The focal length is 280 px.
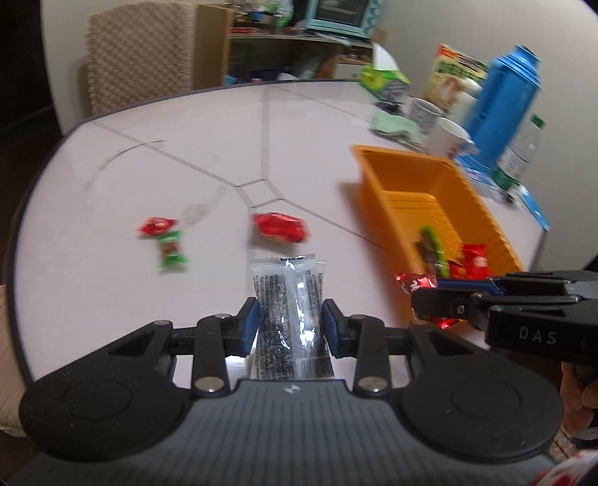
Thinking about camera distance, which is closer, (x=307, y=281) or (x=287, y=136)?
(x=307, y=281)

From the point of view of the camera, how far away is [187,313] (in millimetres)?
258

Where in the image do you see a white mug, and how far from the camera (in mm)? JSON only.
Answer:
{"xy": [447, 140], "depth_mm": 503}

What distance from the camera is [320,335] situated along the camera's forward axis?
14.5cm

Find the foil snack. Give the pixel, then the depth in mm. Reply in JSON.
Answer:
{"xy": [417, 282], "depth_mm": 176}

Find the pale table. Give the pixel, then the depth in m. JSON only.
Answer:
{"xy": [112, 280], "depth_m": 0.259}

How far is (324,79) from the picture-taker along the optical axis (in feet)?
2.467

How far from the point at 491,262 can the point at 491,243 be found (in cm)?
2.9

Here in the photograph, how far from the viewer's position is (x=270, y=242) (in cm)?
33.3

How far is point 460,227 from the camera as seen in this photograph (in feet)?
1.319

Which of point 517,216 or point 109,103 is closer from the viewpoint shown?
point 517,216

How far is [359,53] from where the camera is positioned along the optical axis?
1.277 m

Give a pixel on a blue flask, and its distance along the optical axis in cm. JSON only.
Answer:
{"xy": [505, 97], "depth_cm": 43.0}

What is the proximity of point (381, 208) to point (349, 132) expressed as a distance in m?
0.282

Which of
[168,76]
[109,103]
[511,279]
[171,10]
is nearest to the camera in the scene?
[511,279]

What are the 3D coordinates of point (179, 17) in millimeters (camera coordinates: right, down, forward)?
(-446, -865, 780)

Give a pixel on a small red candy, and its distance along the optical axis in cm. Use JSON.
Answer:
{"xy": [155, 225], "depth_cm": 29.3}

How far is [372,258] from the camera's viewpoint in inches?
13.61

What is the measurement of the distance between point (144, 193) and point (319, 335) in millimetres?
315

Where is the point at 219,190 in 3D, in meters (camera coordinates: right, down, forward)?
(-0.099, -0.064, 0.372)

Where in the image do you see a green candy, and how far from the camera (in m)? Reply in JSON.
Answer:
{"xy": [172, 251], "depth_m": 0.282}

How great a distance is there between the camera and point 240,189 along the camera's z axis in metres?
0.380

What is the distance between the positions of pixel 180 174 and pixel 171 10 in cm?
92.5
